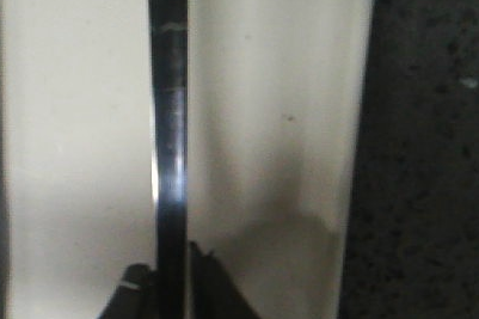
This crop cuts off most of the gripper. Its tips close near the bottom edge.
the thin handle at (169, 139) lateral offset from jaws: 0.002 metres left.
gripper-frame up/down to the thin handle at (169, 139): 0.030 metres up.
the thin handle at (169, 139) depth along approach from the fingertips: 0.015 metres.
